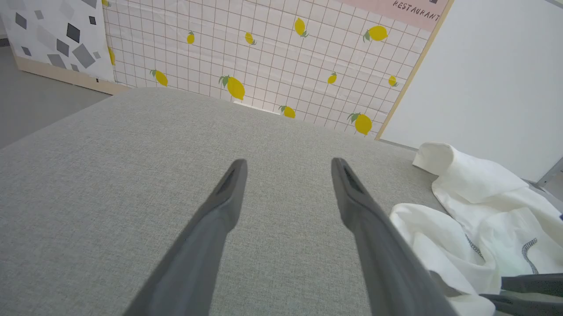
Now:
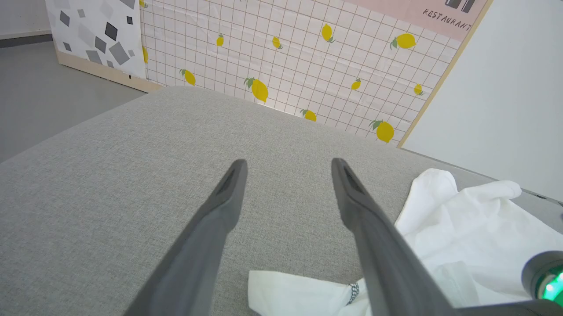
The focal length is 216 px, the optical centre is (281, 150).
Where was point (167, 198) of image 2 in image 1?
[124, 208]
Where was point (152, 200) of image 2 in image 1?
[107, 212]
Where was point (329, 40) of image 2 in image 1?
[303, 34]
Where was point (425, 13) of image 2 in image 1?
[395, 4]
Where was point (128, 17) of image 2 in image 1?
[91, 17]
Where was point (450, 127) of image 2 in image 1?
[425, 116]
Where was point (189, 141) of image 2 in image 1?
[151, 145]
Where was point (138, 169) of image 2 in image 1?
[92, 179]
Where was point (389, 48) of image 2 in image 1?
[362, 40]
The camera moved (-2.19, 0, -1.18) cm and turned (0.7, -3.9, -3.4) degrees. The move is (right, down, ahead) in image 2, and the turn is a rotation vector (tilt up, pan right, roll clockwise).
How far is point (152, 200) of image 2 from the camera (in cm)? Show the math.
Same point in image 1: (107, 212)
Lens distortion: too large to triangulate
Depth ≈ 22.8 cm
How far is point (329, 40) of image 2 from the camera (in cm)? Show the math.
Same point in image 1: (303, 34)
Lens distortion: small
Corrected for the turn = (303, 34) rotated by (-0.7, 3.9, 3.4) degrees = (325, 38)
Parallax in x = 325 - 329 = -4 px, too small to triangulate
Depth ≈ 82.0 cm
